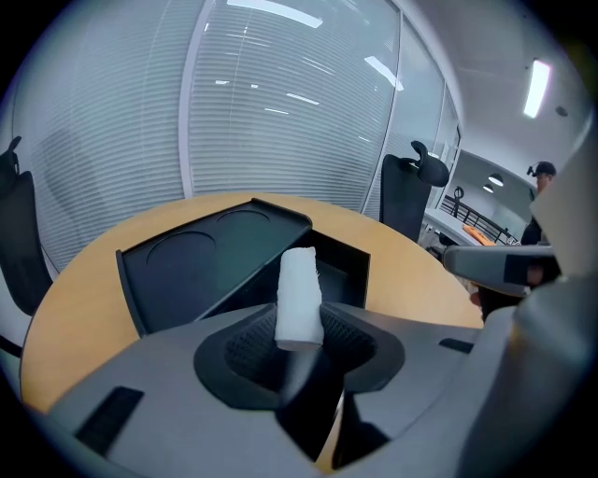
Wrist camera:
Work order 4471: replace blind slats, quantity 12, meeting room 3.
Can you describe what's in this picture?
A gripper holds a white cylindrical object above a round wooden table with a black box on it, in an office with glass walls and blinds.
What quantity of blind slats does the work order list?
The work order lists 12 blind slats.
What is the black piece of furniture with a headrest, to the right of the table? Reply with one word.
Chair
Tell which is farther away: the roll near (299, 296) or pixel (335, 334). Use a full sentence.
Comparing pixel (335, 334) and the roll near (299, 296), the more distant object is the roll near (299, 296).
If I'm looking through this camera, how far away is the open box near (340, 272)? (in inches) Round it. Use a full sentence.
The picture puts the open box near (340, 272) at a depth of 9 inches.
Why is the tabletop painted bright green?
It isn't green; it's a light wood colour.
